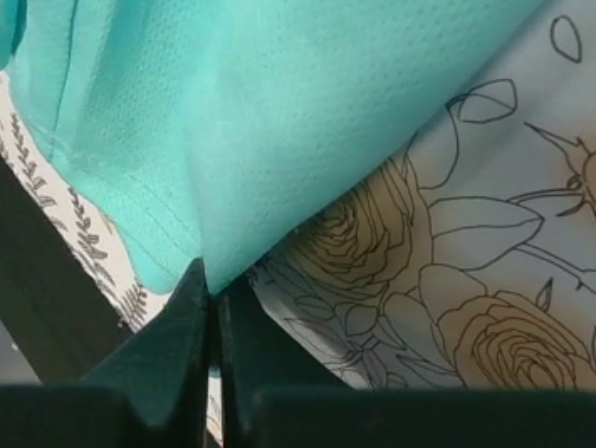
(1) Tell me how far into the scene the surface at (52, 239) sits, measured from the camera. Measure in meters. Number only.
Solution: 0.23
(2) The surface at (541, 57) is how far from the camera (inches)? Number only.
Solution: 4
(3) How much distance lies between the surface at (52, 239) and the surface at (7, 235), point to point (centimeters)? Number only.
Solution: 5
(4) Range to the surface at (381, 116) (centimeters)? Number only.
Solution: 10
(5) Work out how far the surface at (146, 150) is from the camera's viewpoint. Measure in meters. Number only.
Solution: 0.15
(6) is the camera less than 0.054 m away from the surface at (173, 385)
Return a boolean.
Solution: False
